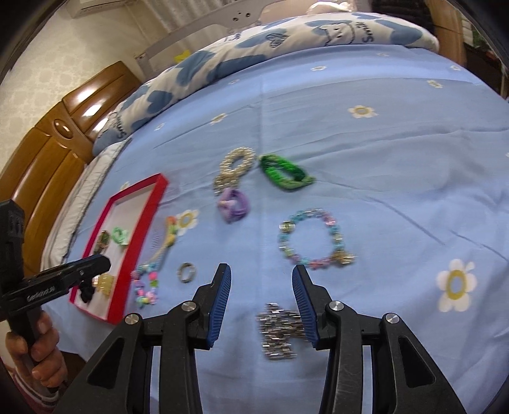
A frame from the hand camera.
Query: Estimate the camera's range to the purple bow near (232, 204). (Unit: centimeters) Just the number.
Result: 23.0
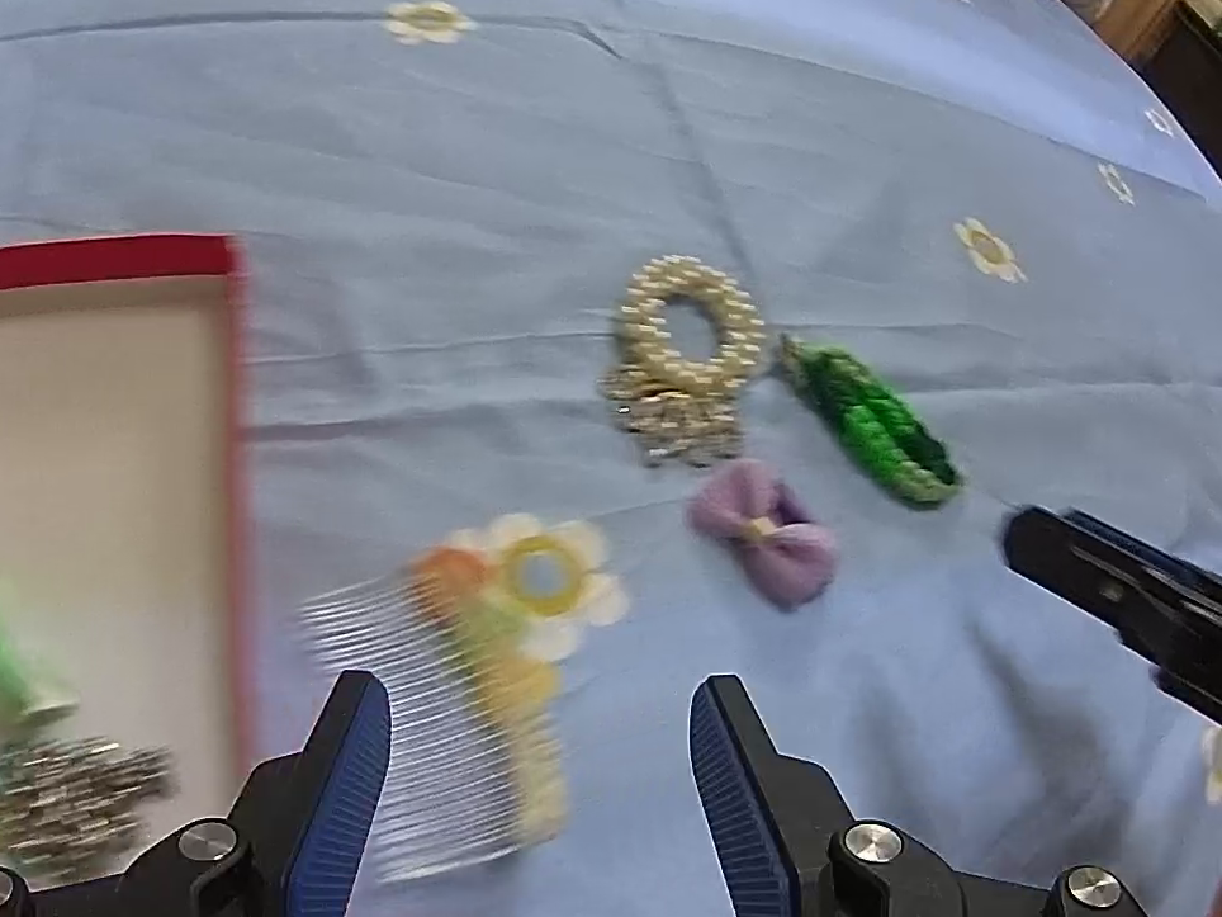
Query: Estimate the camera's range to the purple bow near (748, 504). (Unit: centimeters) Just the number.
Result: 24.1
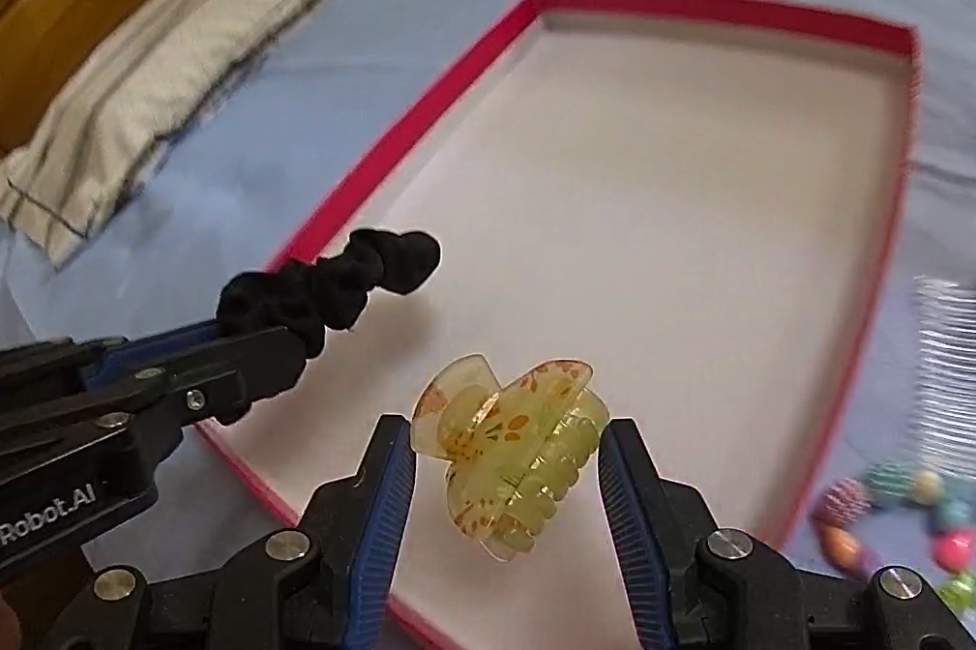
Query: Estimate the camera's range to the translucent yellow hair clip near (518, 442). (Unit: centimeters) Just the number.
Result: 11.6
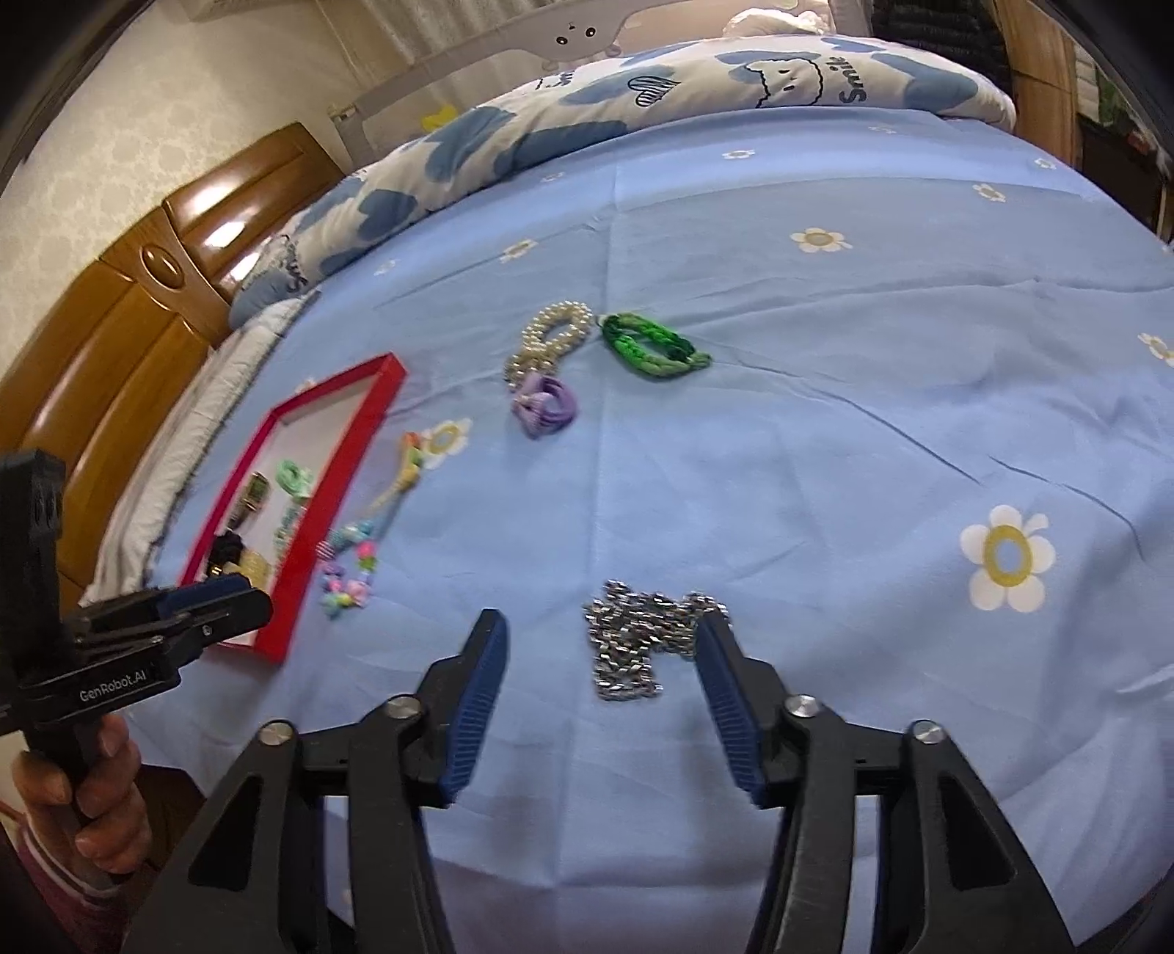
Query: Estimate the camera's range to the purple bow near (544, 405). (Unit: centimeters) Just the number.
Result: 25.6
